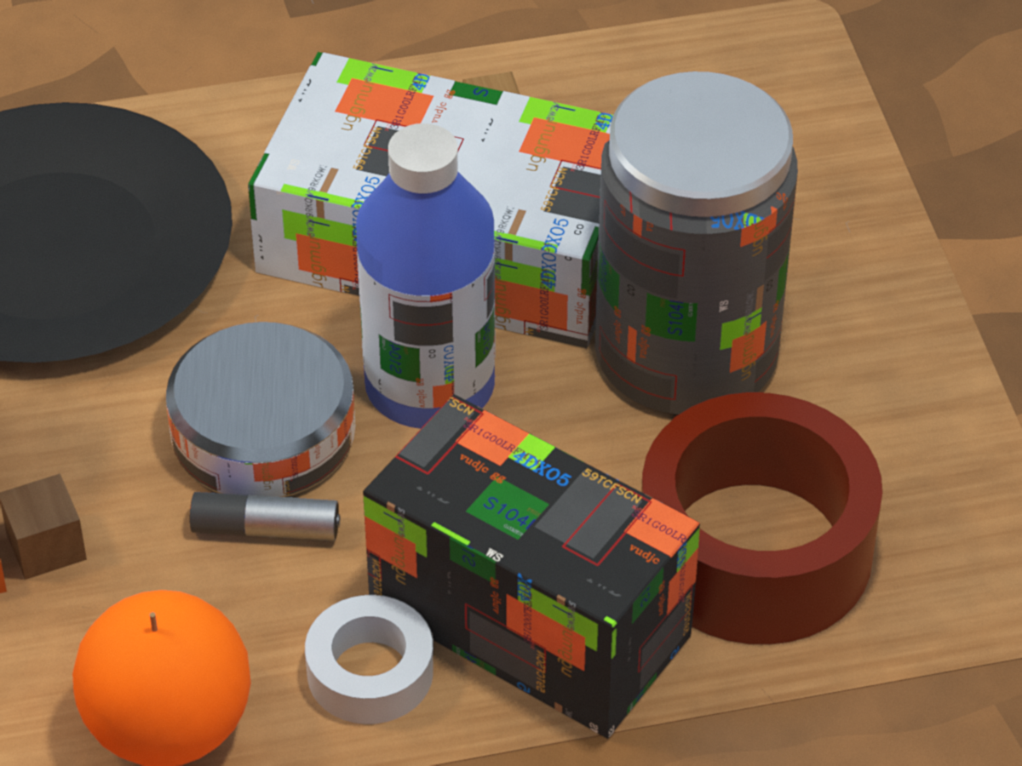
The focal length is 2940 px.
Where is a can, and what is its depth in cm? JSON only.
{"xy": [261, 409], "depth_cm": 132.4}
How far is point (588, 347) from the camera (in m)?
1.40
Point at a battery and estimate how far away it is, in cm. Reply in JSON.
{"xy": [264, 516], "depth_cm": 130.8}
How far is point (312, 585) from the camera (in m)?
1.30
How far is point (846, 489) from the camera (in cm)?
128.8
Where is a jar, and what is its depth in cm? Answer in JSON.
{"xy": [693, 240], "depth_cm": 127.5}
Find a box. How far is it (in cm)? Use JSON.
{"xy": [532, 563], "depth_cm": 120.9}
